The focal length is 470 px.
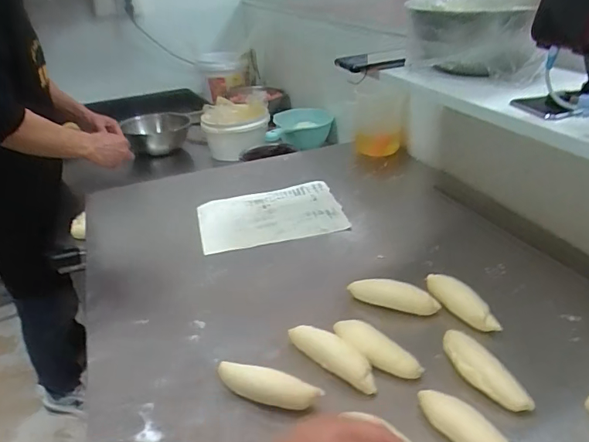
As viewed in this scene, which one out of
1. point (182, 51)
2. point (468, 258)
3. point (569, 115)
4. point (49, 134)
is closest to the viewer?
point (569, 115)

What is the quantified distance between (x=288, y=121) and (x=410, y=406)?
98.1cm

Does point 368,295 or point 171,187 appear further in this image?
point 171,187

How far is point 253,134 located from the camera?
129.2 cm

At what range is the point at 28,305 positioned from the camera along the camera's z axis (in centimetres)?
122.7

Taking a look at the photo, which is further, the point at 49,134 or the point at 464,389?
the point at 49,134

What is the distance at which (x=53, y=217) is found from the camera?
1092mm

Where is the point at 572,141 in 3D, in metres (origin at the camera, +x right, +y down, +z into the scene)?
(0.261, -0.075, 0.439)

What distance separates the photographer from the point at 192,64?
1.786 metres

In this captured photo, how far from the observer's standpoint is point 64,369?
1.382 metres

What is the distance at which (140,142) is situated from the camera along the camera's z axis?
55.40 inches

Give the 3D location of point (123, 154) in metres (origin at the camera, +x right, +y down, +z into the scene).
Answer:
(-0.400, -0.154, 1.090)

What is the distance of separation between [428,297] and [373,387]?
0.152 metres

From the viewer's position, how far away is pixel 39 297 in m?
1.216

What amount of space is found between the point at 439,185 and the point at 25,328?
1.156m

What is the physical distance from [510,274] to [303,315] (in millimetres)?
293

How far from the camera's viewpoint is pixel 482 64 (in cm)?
60.2

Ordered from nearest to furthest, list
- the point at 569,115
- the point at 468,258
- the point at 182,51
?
1. the point at 569,115
2. the point at 468,258
3. the point at 182,51

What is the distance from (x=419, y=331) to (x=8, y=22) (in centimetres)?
93.1

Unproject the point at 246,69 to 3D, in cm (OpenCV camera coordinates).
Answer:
(-17.3, -54.3, 167.0)

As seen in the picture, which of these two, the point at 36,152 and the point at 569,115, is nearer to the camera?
the point at 569,115

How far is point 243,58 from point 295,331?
1.382 m

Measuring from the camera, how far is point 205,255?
2.419 feet
